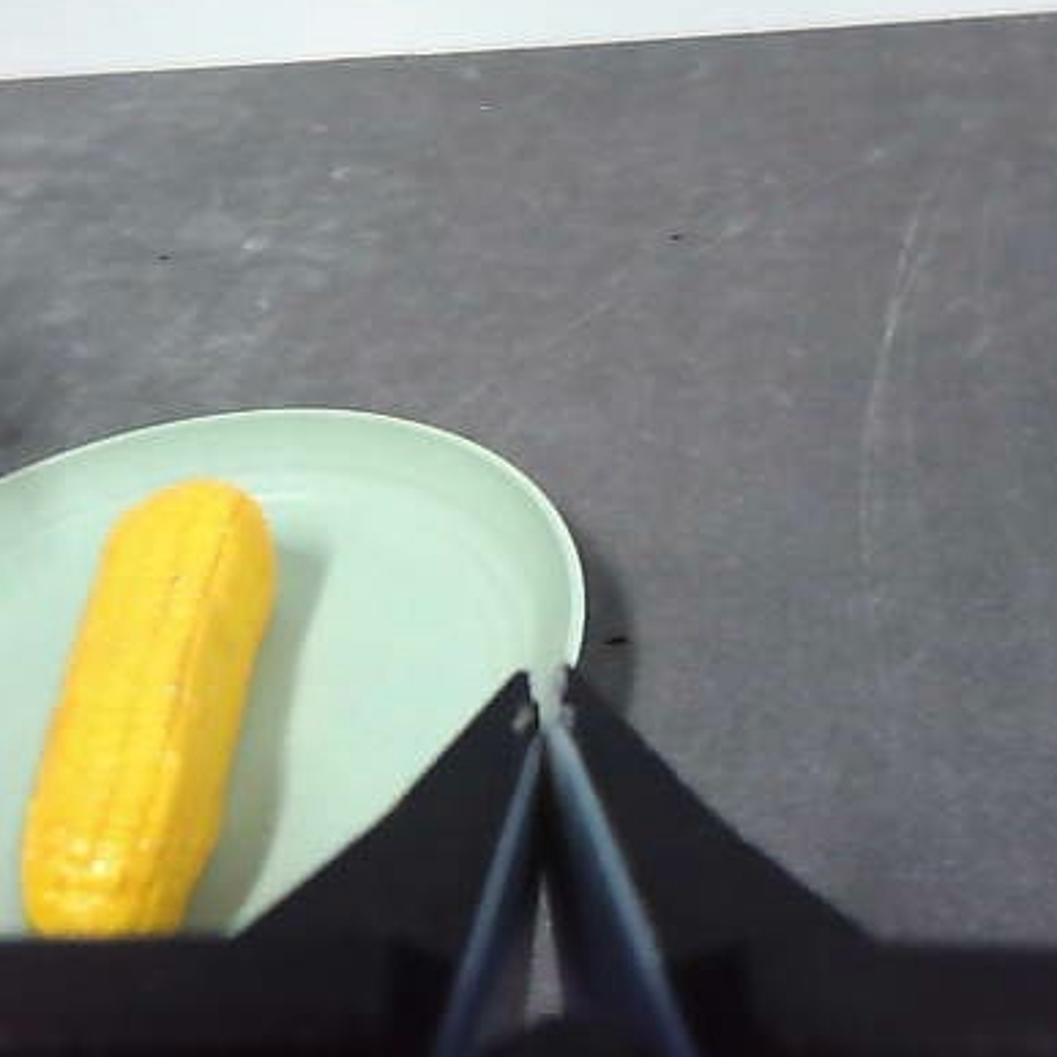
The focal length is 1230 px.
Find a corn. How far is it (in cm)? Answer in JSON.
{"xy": [127, 801], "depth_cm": 23.7}
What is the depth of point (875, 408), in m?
0.386
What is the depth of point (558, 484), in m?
0.371
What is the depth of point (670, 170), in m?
0.569
